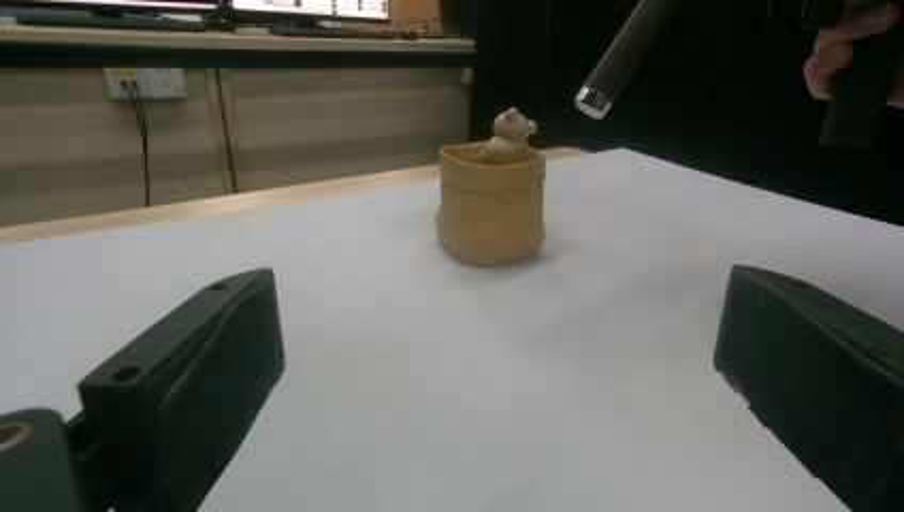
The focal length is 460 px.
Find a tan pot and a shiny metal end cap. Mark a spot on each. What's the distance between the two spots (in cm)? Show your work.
Tan pot: at (491, 231), depth: about 32.9 cm
Shiny metal end cap: at (591, 101), depth: about 24.9 cm
Gap across the image: about 8.1 cm
Depth gap = 32.9 - 24.9 = 8.0 cm
Distance = sqrt(gap across the image^2 + depth gap^2) = sqrt(8.1^2 + 8.0^2) = 11.4 cm
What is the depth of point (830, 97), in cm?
25.7
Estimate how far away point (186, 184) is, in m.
1.358
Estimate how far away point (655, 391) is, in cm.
23.8
